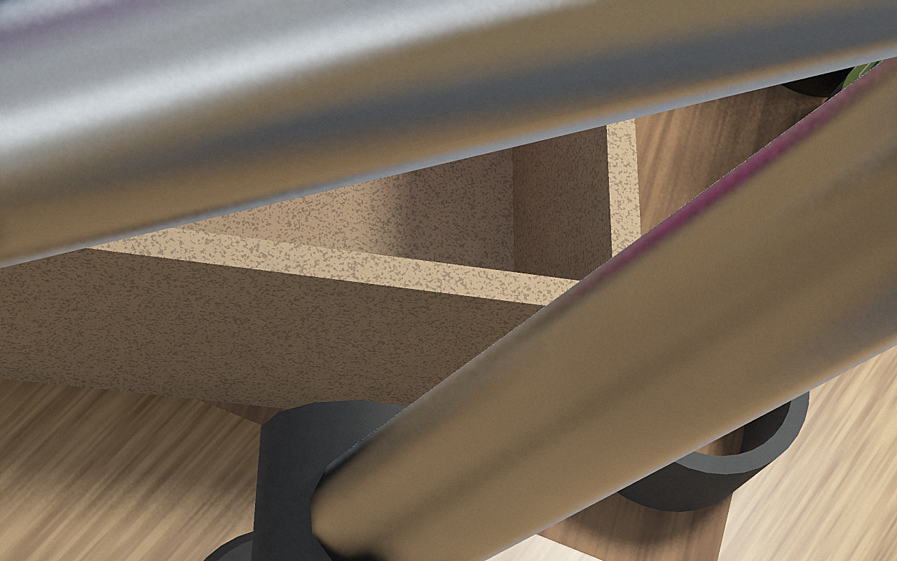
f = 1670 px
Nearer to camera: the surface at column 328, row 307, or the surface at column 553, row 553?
The surface at column 328, row 307 is closer.
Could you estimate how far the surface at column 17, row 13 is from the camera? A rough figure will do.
It's roughly 23 cm from the lens.
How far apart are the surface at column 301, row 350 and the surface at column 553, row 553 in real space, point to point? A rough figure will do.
About 14 cm apart.
